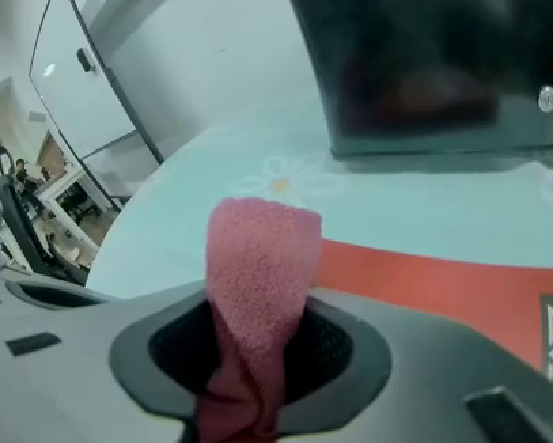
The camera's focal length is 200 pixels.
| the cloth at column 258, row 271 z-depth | 73 mm |
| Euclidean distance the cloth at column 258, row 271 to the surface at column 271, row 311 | 16 mm |
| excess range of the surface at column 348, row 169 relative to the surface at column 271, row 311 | 154 mm |
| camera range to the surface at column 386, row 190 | 188 mm |
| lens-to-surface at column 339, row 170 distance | 232 mm |
